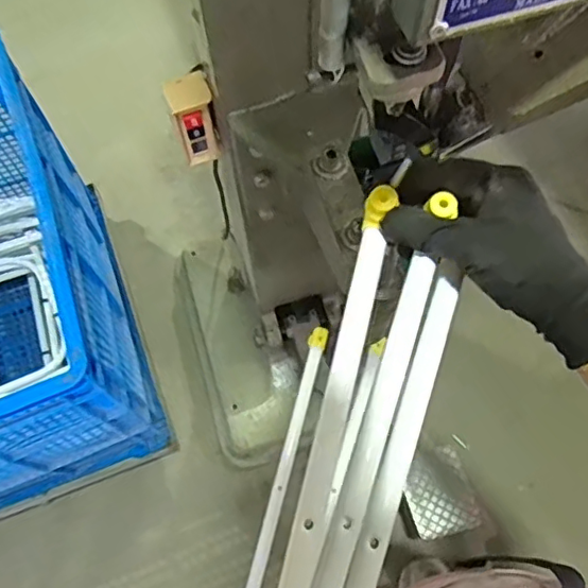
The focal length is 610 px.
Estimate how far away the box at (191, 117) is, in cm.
69.5
